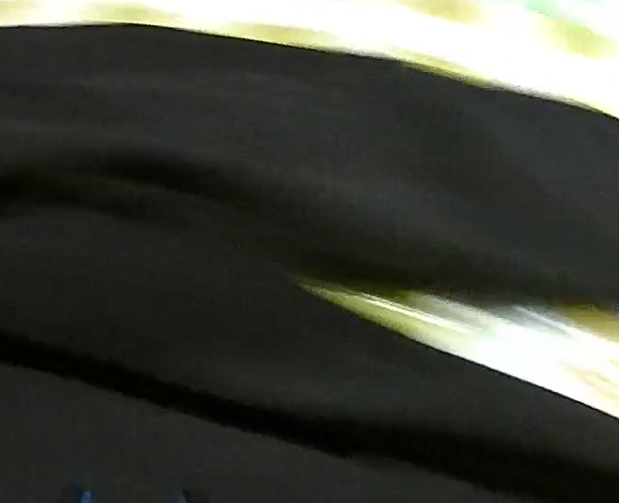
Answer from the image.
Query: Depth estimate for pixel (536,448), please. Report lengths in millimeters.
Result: 225
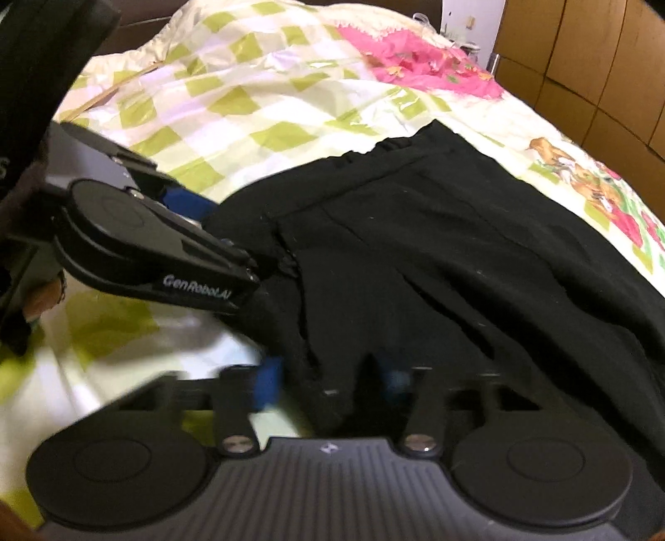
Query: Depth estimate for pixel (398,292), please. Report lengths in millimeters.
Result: 180
